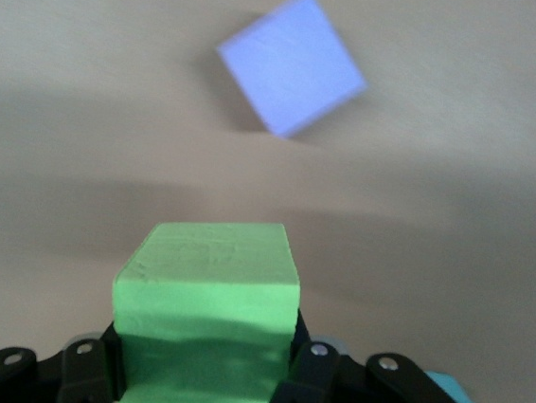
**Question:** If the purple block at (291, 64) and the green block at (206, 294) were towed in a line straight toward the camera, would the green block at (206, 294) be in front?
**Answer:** yes

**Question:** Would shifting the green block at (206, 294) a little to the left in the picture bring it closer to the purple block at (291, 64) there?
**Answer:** no

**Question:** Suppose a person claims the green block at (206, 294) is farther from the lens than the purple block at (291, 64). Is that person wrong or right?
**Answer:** wrong

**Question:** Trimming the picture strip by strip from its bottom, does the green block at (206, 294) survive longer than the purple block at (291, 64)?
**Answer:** no

